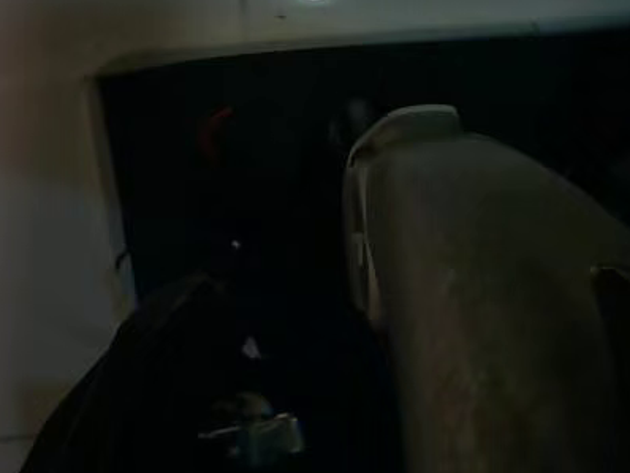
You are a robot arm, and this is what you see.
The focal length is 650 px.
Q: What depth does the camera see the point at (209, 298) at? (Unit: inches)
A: 4.0in
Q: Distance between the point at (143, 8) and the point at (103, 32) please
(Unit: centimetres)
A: 3.9cm
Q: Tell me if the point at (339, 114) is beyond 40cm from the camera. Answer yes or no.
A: Yes
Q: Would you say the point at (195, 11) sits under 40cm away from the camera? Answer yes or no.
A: No
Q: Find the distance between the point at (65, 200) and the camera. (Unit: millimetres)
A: 564mm
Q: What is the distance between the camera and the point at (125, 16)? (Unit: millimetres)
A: 536mm
